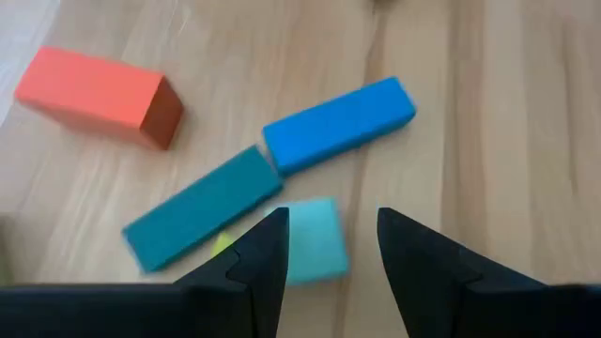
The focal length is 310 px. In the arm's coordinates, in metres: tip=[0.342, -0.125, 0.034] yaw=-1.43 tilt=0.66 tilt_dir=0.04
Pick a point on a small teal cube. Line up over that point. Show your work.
Small teal cube: at (313, 240)
Spot straight below the gripper: (326, 229)
Gap right in the image ~ -0.006 m
Gap up in the image ~ -0.004 m
Image right, in the arm's axes = (cos(yaw), sin(yaw)) = (cos(-1.43), sin(-1.43)) = (0.140, -0.990)
Image up, in the arm's axes = (-sin(yaw), cos(yaw)) = (0.990, 0.140)
Move = gap right * image right + gap up * image up = -0.006 * (0.140, -0.990) + (-0.004) * (0.990, 0.140) = (-0.005, 0.005) m
Goal = tip + move = (0.342, -0.125) + (-0.005, 0.005) = (0.337, -0.120) m
Length of the move = sqrt((-0.005)**2 + 0.005**2) = 0.007 m
Lined up already (within 0.02 m)? 0.007 < 0.02, so yes
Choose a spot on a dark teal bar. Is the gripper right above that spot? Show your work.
Dark teal bar: at (200, 207)
Spot straight below the gripper: (326, 229)
Gap right in the image ~ -0.055 m
Gap up in the image ~ 0.012 m
Image right, in the arm's axes = (cos(yaw), sin(yaw)) = (cos(-1.43), sin(-1.43)) = (0.140, -0.990)
Image up, in the arm's axes = (-sin(yaw), cos(yaw)) = (0.990, 0.140)
Move = gap right * image right + gap up * image up = -0.055 * (0.140, -0.990) + 0.012 * (0.990, 0.140) = (0.004, 0.056) m
Goal = tip + move = (0.342, -0.125) + (0.004, 0.056) = (0.346, -0.069) m
Length of the move = sqrt(0.004**2 + 0.056**2) = 0.056 m
Lined up (within 0.02 m)? 0.056 >= 0.02, so no
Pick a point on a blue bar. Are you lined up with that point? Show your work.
Blue bar: at (339, 124)
Spot straight below the gripper: (326, 229)
Gap right in the image ~ 0.010 m
Gap up in the image ~ 0.053 m
Image right, in the arm's axes = (cos(yaw), sin(yaw)) = (cos(-1.43), sin(-1.43)) = (0.140, -0.990)
Image up, in the arm's axes = (-sin(yaw), cos(yaw)) = (0.990, 0.140)
Move = gap right * image right + gap up * image up = 0.010 * (0.140, -0.990) + 0.053 * (0.990, 0.140) = (0.054, -0.002) m
Goal = tip + move = (0.342, -0.125) + (0.054, -0.002) = (0.396, -0.127) m
Length of the move = sqrt(0.054**2 + (-0.002)**2) = 0.054 m
Lined up (within 0.02 m)? 0.054 >= 0.02, so no
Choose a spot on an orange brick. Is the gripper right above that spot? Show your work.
Orange brick: at (99, 84)
Spot straight below the gripper: (326, 229)
Gap right in the image ~ -0.102 m
Gap up in the image ~ 0.064 m
Image right, in the arm's axes = (cos(yaw), sin(yaw)) = (cos(-1.43), sin(-1.43)) = (0.140, -0.990)
Image up, in the arm's axes = (-sin(yaw), cos(yaw)) = (0.990, 0.140)
Move = gap right * image right + gap up * image up = -0.102 * (0.140, -0.990) + 0.064 * (0.990, 0.140) = (0.049, 0.110) m
Goal = tip + move = (0.342, -0.125) + (0.049, 0.110) = (0.391, -0.015) m
Length of the move = sqrt(0.049**2 + 0.110**2) = 0.120 m
Lined up (within 0.02 m)? 0.120 >= 0.02, so no
